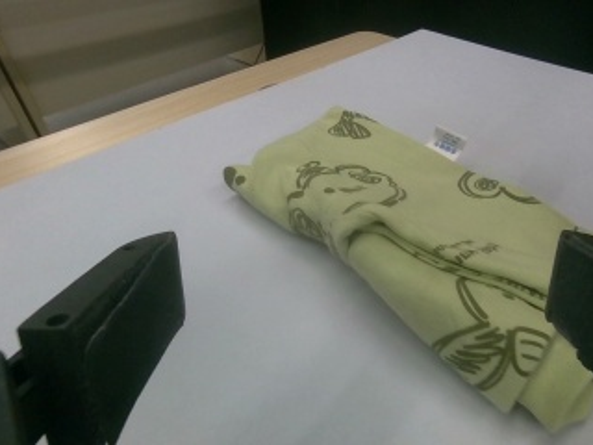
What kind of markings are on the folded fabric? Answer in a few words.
Dark cartoon-like line drawings
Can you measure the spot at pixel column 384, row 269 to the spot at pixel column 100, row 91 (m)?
1.437 m or so.
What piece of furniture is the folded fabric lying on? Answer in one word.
Table
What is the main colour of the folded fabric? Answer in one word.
Green
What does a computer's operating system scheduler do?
It decides which program or task gets to use the processor and when.
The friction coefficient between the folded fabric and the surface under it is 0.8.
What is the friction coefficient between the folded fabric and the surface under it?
The friction coefficient is 0.8.
